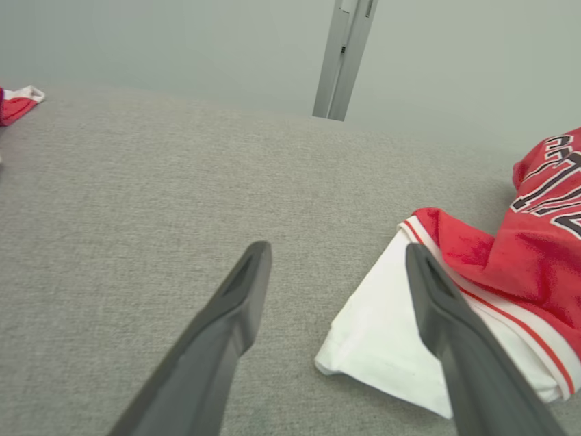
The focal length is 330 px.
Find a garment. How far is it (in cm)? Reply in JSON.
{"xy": [564, 281], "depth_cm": 19.1}
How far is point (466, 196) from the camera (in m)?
0.344
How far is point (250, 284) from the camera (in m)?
0.087
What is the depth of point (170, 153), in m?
0.279
